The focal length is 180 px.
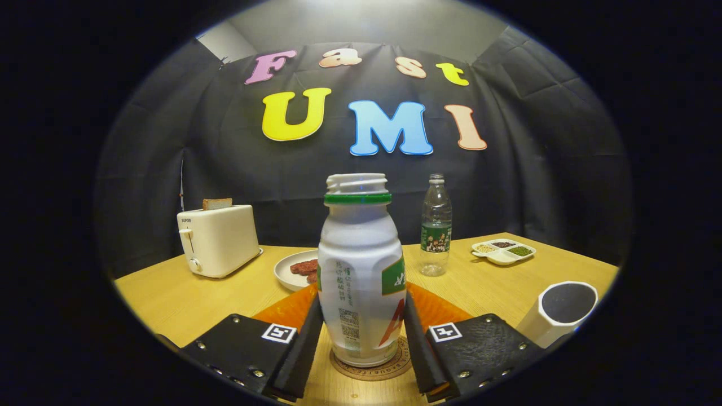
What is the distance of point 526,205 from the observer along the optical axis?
2.025ft

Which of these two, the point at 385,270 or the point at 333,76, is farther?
the point at 333,76

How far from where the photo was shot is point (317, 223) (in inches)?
25.05

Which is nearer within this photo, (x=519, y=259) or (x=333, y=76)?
(x=519, y=259)

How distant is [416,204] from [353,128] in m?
0.398

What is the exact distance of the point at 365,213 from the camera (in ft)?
0.293

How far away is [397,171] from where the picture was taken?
0.647 metres

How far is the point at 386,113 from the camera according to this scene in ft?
2.046

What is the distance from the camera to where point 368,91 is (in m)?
0.605

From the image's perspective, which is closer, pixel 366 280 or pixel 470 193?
pixel 366 280

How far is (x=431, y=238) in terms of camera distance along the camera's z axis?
323 mm

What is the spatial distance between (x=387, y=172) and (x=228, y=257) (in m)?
0.570

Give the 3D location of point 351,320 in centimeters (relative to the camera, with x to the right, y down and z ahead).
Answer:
(-0.9, 7.3, 8.9)

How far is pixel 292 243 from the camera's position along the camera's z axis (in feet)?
2.076

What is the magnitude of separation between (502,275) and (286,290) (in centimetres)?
39.3

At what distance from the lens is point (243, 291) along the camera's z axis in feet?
0.767

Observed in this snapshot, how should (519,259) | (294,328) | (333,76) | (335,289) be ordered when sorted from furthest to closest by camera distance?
(333,76) → (519,259) → (335,289) → (294,328)

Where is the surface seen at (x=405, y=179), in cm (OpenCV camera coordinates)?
(13.8, -12.7, 65.1)

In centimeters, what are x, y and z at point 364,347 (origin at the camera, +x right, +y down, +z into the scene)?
(-0.2, 10.6, 9.1)

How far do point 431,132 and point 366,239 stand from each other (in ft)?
2.319

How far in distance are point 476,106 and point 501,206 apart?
0.560m

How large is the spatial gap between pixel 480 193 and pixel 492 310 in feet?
2.019

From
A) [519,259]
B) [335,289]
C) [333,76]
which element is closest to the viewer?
[335,289]
